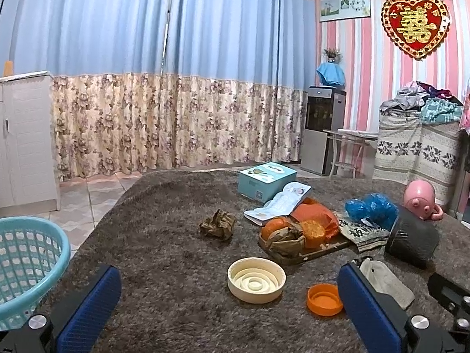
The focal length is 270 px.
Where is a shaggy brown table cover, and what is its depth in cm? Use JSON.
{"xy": [185, 348], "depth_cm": 18.9}
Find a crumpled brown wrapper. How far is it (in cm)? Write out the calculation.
Location: (218, 224)
Edge pixels: (213, 237), (222, 210)
Apparent span = √((222 - 213)² + (237 - 210)²) = 28 px
True span ≈ 3.9 cm
Distance = focal length · true span / apparent span = 270 · 3.9 / 28 = 37.6 cm
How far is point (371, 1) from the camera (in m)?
2.163
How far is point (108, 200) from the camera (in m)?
1.811
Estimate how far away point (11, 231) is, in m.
0.343
